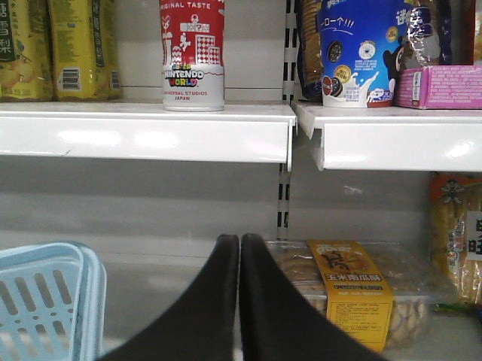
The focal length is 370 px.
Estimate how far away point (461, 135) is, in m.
0.220
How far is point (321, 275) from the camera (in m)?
0.450
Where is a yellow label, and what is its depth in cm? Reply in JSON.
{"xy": [360, 296], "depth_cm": 41.7}
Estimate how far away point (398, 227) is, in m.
0.610
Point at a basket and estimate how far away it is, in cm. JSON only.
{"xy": [53, 282], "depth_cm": 35.3}
